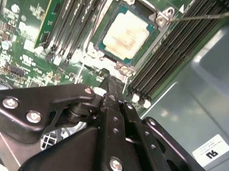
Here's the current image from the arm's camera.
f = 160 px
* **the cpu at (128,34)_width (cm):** 4.3
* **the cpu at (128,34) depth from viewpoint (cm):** 18.2
